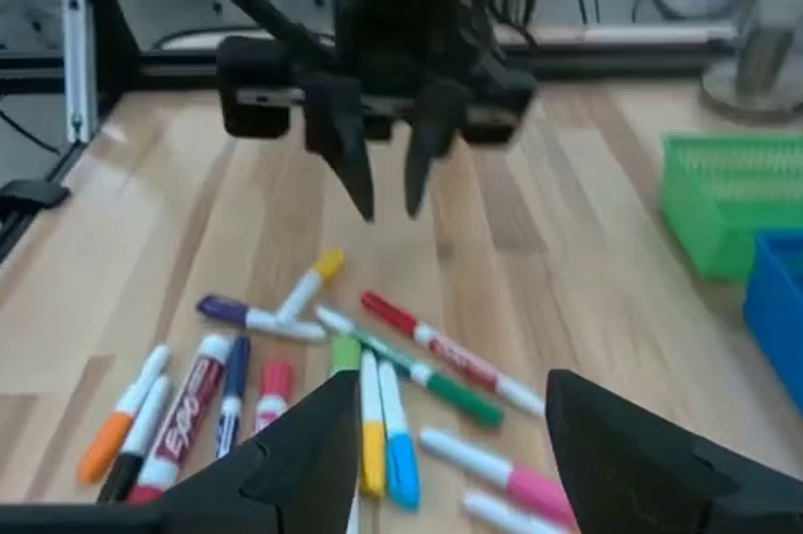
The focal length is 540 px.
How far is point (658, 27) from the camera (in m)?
0.682
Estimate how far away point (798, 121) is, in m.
0.534
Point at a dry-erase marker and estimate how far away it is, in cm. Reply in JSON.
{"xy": [112, 432], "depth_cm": 27.7}
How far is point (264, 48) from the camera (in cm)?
29.0
